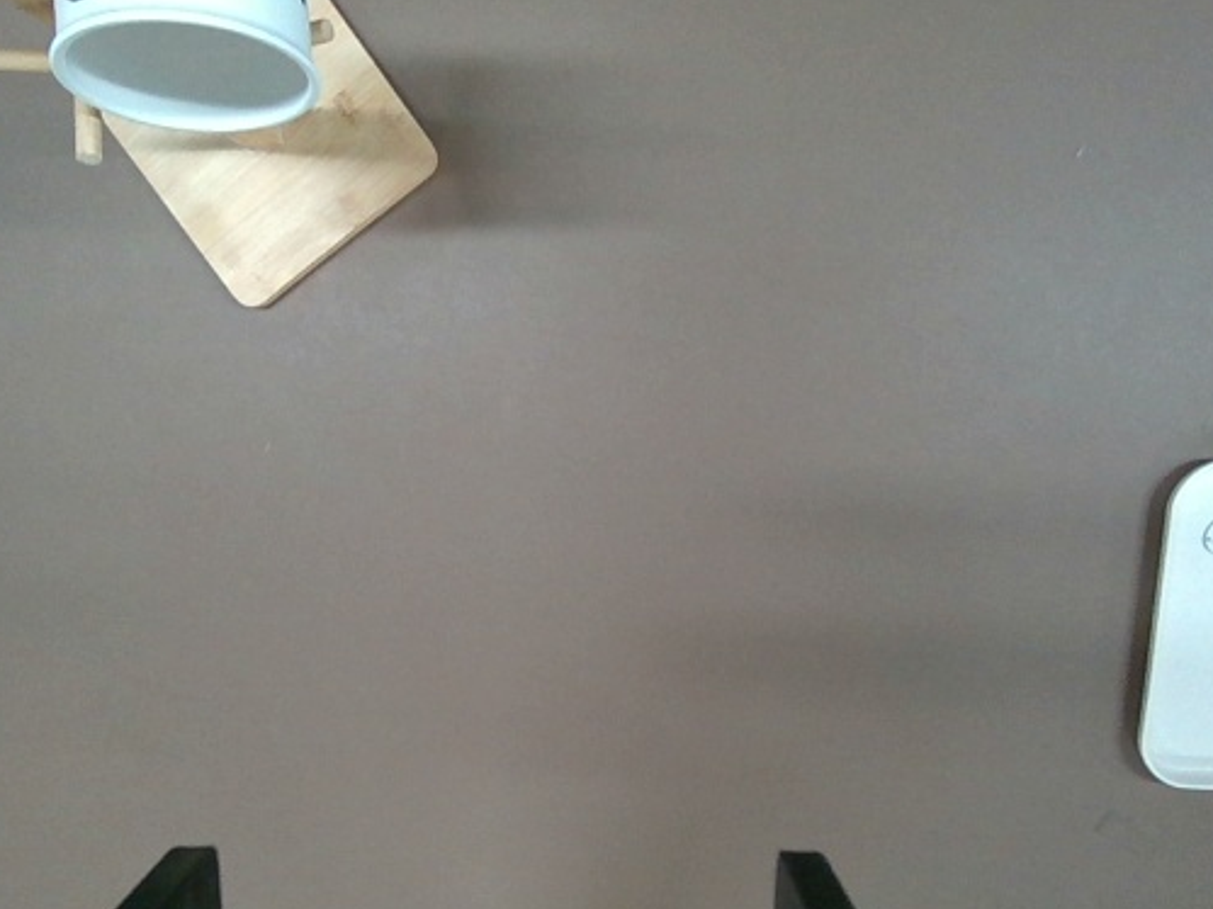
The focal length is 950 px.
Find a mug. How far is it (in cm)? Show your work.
Pixel: (173, 37)
Edges: (54, 41), (309, 41)
Span in pixels = 309 - 54 = 255 px
Physical span ≈ 8.7 cm
Depth = focal length * physical span / span in pixels = 950 * 8.7 / 255 = 32.4 cm
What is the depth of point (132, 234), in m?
0.61
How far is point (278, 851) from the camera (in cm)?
68.3
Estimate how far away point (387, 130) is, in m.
0.59
